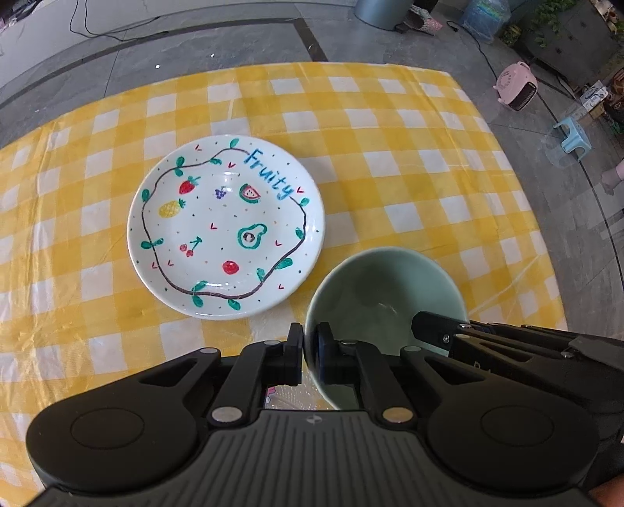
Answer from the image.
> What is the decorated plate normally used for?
Serving food
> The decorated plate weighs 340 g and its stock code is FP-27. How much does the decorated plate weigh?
340 g
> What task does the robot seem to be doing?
Handling a bowl
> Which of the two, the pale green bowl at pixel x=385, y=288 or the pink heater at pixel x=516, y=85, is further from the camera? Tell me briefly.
The pink heater lies farther out.
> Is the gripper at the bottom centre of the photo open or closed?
It is closed or nearly closed.
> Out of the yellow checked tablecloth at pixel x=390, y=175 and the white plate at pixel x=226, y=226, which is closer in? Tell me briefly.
It's the white plate.
